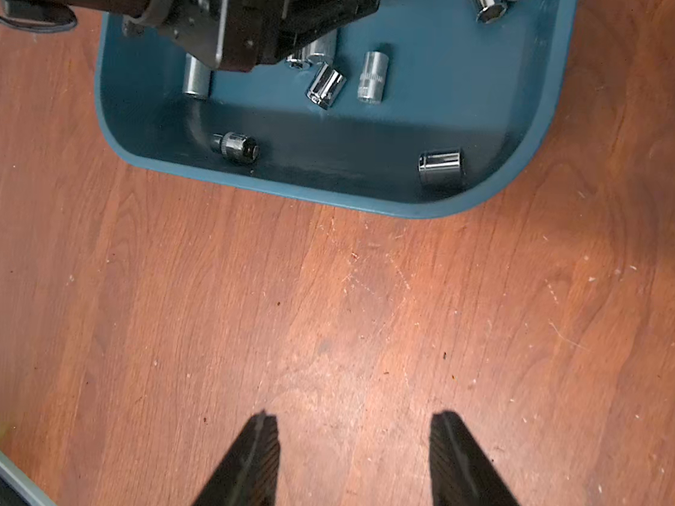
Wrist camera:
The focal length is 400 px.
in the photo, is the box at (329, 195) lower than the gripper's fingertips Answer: No.
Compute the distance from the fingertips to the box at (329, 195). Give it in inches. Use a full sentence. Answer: The distance separating the box at (329, 195) from the fingertips is 4 inches.
